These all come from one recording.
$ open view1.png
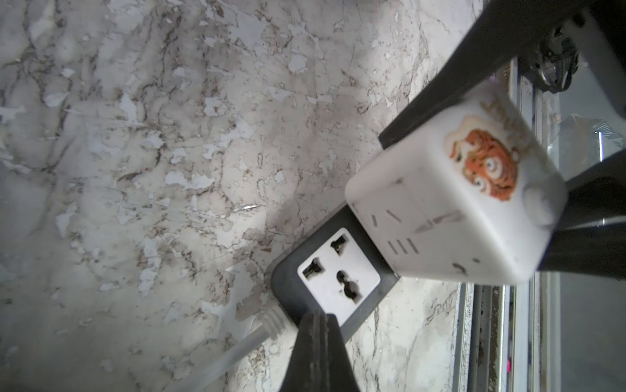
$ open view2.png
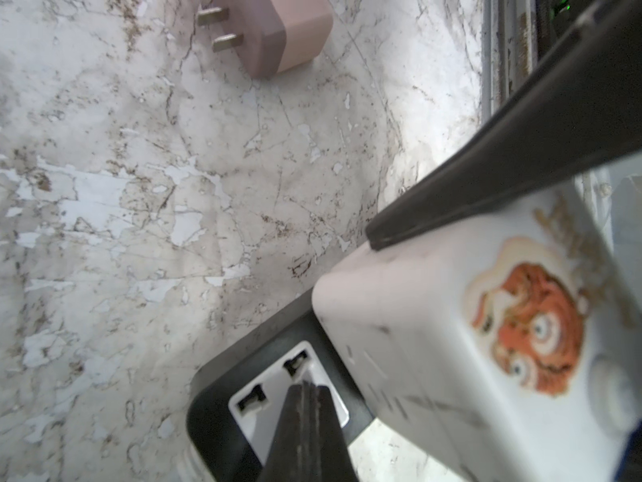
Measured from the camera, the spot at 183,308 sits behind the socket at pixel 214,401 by 2.0 cm.
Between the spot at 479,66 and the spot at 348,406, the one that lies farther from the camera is the spot at 479,66.
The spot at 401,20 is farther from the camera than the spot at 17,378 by 9.0 cm.
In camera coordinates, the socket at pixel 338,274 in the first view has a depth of 11.6 cm.
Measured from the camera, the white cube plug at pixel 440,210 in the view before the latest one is 7.3 cm away.
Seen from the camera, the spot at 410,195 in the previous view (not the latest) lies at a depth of 7.9 cm.
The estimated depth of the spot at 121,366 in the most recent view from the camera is 9.0 cm.
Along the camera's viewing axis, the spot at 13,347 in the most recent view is 7.9 cm out.
